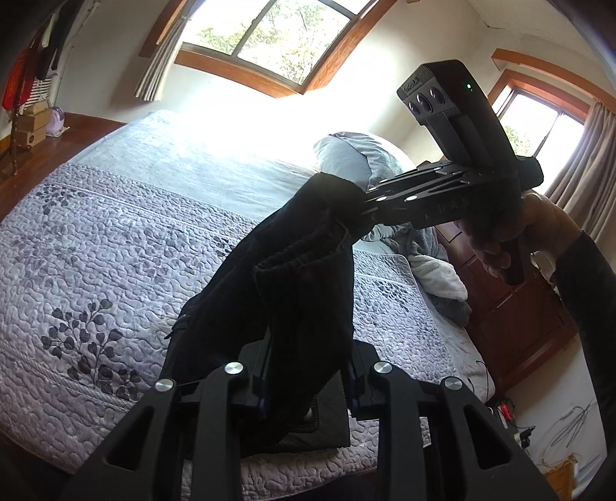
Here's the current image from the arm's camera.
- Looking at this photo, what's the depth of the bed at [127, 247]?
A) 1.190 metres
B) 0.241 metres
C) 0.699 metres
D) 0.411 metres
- D) 0.411 metres
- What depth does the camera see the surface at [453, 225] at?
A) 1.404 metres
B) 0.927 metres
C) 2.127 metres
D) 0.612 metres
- A) 1.404 metres
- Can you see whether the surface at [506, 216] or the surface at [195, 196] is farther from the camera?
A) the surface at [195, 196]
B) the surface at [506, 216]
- A) the surface at [195, 196]
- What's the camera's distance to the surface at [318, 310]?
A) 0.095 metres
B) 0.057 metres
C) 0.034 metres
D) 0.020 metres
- A) 0.095 metres
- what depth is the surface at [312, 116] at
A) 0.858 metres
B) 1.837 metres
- B) 1.837 metres
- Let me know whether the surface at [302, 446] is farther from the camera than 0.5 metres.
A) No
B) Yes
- A) No
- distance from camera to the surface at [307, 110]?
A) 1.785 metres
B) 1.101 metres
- A) 1.785 metres
